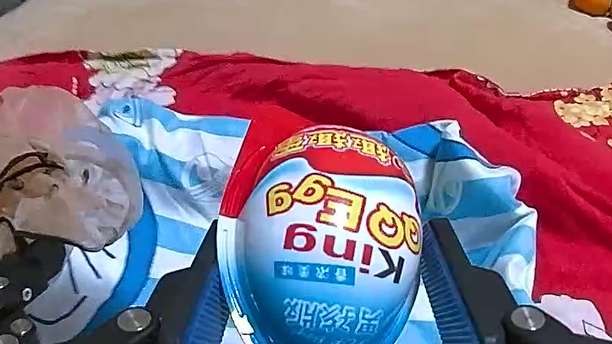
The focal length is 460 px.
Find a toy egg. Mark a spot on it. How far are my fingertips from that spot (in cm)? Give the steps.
Where the fingertips would meet: pixel (337, 238), depth ≈ 12.9 cm
Toy egg: pixel (318, 259), depth ≈ 8.6 cm
Ahead = object depth − fingertip depth = 8.6 − 12.9 = -4.3 cm
Right of the fingertips ≈ -0.4 cm
Down from the fingertips ≈ -0.8 cm
Total distance = √(ahead² + right² + down²) = √((-4.3)² + (-0.4)² + (-0.8)²) = 4.4 cm
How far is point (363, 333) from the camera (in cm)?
8.6
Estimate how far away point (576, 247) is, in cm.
27.2
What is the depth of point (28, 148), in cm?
14.5
